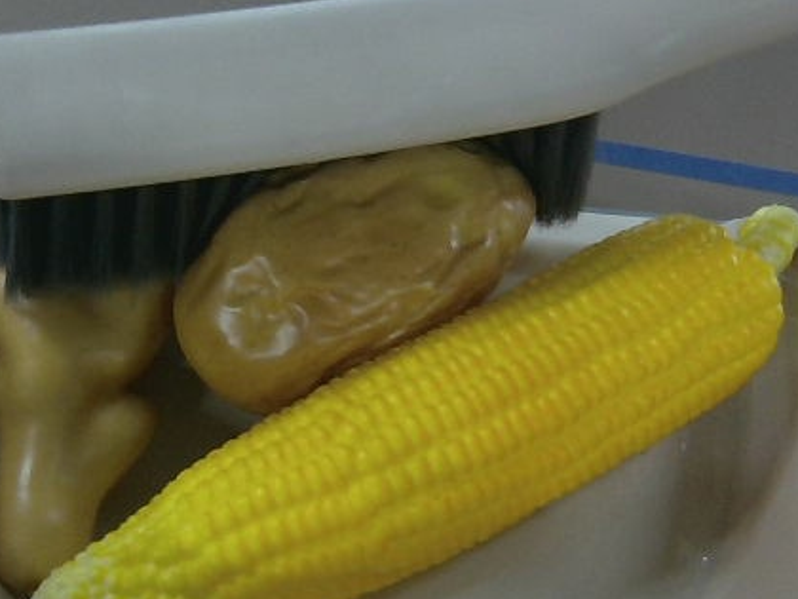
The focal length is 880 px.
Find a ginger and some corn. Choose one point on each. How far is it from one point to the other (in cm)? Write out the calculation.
Ginger: pixel (67, 354), depth ≈ 19.2 cm
Corn: pixel (475, 425), depth ≈ 18.1 cm
Difference across the image ≈ 8.8 cm
Depth difference = 19.2 - 18.1 = 1.1 cm
Straight-line distance = √(difference across the image² + depth difference²) = √(8.8² + 1.1²) = 8.9 cm
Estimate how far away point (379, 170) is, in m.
0.194
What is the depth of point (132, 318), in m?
0.196
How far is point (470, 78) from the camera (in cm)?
17.0
